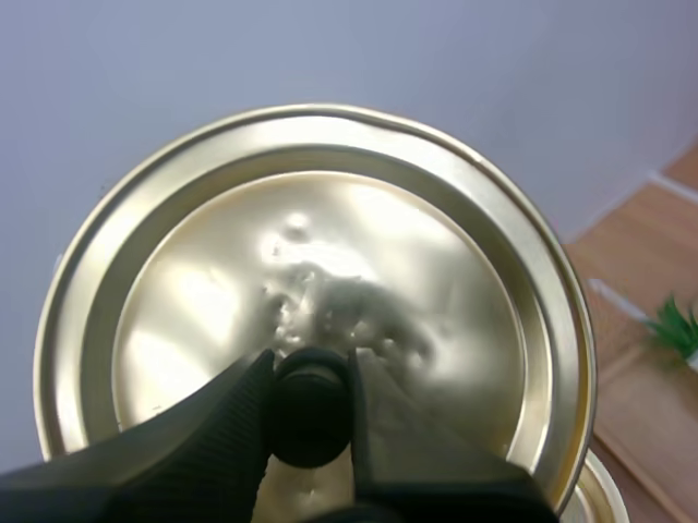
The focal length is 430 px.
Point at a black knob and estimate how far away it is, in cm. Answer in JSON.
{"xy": [313, 421], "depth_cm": 10.9}
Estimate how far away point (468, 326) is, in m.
0.15
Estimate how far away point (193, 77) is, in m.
0.24
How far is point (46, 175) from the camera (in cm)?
24.3
